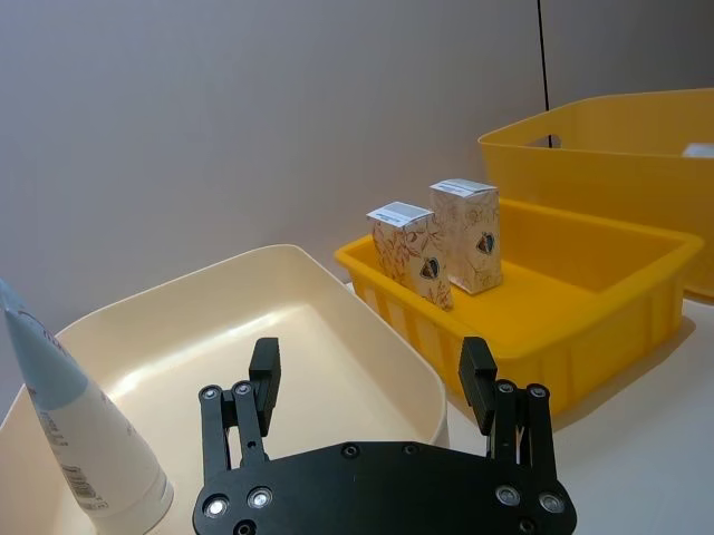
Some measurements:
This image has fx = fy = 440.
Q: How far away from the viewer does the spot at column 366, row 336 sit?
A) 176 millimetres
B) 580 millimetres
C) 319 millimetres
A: C
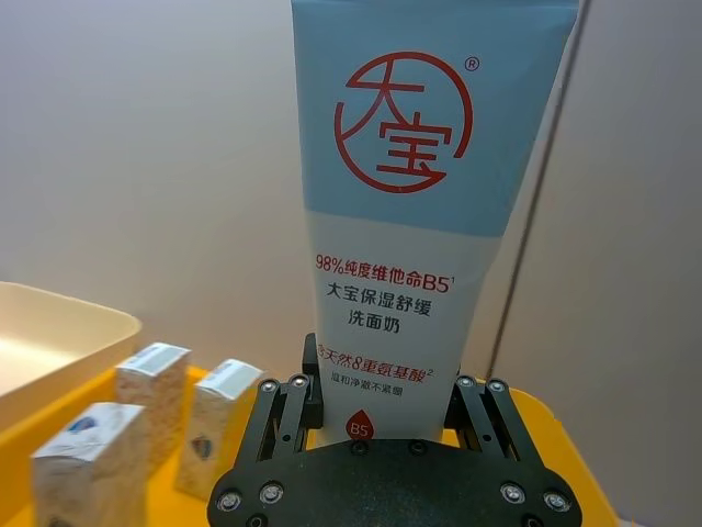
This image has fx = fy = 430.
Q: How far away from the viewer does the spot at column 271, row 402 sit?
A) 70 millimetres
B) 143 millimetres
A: B
